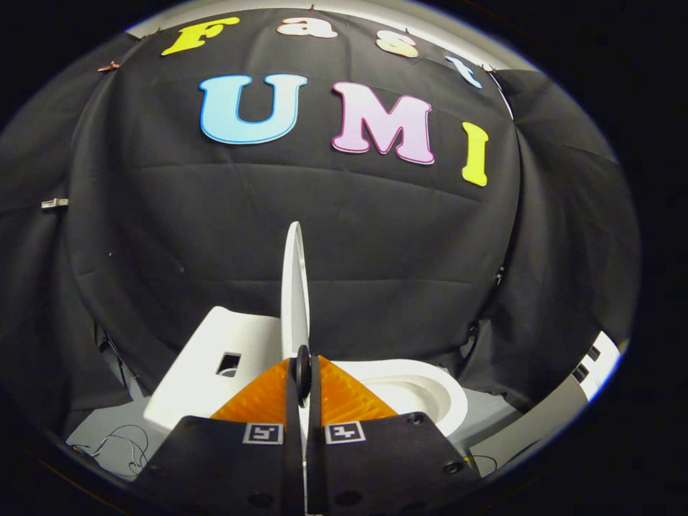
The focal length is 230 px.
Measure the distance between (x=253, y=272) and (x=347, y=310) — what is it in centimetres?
35.8

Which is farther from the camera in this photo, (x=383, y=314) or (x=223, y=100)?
(x=383, y=314)

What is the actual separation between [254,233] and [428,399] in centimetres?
75.7

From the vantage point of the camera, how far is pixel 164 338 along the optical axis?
2.102ft

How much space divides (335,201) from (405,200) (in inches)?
9.71

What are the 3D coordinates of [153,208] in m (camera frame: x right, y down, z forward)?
(-0.545, -0.176, 0.504)

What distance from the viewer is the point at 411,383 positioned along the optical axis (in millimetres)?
576

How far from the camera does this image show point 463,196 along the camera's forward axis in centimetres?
81.5

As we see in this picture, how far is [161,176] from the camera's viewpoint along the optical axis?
48.7 cm

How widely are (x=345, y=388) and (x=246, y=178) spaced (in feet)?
2.122

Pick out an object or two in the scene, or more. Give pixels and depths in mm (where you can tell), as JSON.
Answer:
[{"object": "white toilet lid", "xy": [294, 287]}, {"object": "grey floor", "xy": [105, 430]}, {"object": "white tank", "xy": [206, 365], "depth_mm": 287}]

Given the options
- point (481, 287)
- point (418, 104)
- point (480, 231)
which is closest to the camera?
point (418, 104)

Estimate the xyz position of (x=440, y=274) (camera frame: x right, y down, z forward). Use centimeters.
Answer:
(39.1, 7.3, 89.1)

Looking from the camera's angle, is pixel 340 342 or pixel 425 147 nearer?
pixel 425 147

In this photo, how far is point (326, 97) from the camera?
57.5cm

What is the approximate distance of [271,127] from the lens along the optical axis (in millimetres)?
562

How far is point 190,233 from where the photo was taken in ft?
1.865

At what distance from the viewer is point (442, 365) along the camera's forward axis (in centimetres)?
108.0
